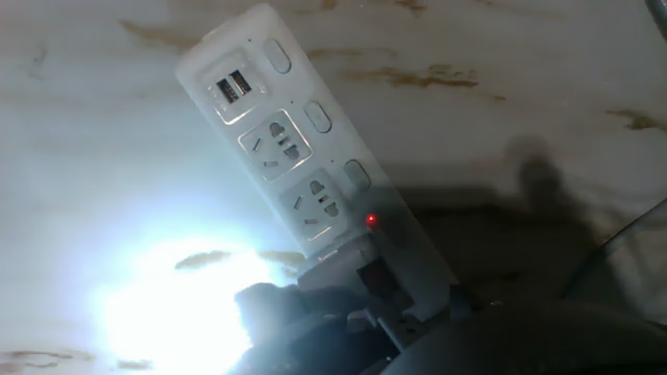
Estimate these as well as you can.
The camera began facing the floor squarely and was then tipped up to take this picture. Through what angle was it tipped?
6 degrees
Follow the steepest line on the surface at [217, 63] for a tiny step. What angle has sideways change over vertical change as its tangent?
89 degrees
